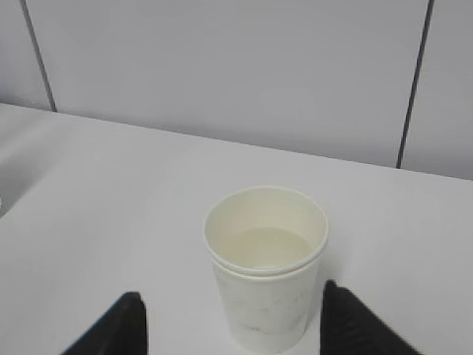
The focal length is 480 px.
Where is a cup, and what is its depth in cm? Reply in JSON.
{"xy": [267, 232], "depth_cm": 31.0}
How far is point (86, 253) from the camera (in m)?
0.39
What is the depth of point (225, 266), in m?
0.25
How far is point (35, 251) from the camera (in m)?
0.40
